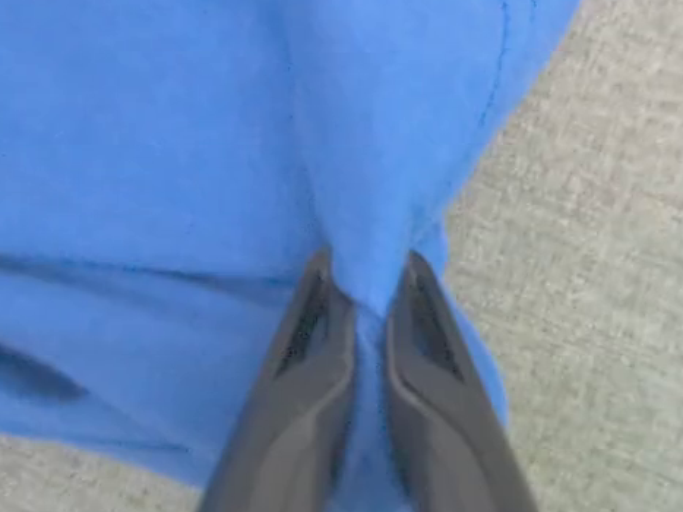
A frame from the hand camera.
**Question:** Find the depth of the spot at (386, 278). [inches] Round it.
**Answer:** I'd estimate 4 in.

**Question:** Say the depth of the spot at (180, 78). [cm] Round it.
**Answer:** I'd estimate 12 cm.

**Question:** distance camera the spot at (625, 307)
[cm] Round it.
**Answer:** 12 cm.

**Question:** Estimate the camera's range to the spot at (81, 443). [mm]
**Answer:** Approximately 129 mm.

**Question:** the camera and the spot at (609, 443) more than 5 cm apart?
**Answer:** yep

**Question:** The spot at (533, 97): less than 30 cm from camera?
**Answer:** yep

